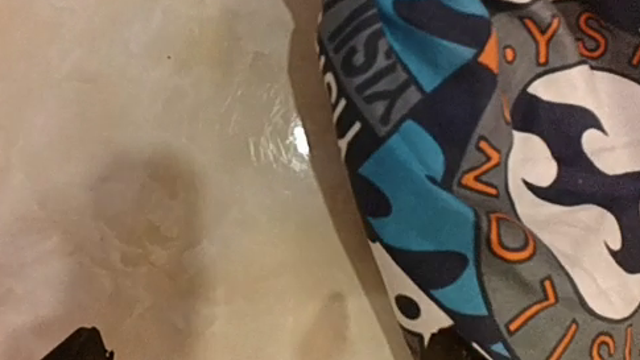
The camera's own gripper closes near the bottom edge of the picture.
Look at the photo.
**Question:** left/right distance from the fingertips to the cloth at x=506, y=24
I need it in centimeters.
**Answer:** right by 8.7 centimeters

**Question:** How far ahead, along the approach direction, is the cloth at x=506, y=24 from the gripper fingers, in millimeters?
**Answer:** around 84 millimeters

